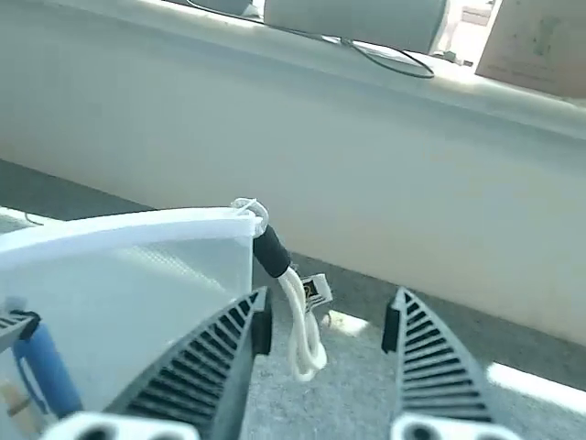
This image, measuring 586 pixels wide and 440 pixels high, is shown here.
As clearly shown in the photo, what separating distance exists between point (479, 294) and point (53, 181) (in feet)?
1.931

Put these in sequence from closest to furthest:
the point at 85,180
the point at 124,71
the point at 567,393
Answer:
the point at 567,393
the point at 124,71
the point at 85,180

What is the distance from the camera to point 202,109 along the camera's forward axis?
49.0cm

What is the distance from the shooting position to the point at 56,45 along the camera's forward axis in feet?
1.631

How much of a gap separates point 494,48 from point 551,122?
99 mm

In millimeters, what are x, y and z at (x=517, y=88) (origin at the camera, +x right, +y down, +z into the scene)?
(204, -126, 395)

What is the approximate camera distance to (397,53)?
1.323ft

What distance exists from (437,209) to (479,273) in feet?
0.319

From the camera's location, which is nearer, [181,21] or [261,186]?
[181,21]

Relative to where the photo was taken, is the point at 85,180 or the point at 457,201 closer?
the point at 457,201

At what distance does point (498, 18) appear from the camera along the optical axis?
41.1 cm

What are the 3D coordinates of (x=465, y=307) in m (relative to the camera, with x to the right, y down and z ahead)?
(0.201, 0.108, 0.514)

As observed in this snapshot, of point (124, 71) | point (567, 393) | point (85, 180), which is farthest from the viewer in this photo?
point (85, 180)

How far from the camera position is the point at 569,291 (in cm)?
47.2

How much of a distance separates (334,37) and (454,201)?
0.717 ft

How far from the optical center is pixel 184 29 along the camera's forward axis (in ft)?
1.436

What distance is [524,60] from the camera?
1.367ft

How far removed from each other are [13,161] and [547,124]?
68.3 cm

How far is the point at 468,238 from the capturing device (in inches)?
18.82

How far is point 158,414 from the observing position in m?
0.080

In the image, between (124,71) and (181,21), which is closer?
(181,21)

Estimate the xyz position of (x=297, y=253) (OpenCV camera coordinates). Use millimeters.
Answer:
(-9, 44, 545)

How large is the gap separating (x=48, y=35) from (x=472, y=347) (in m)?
0.609
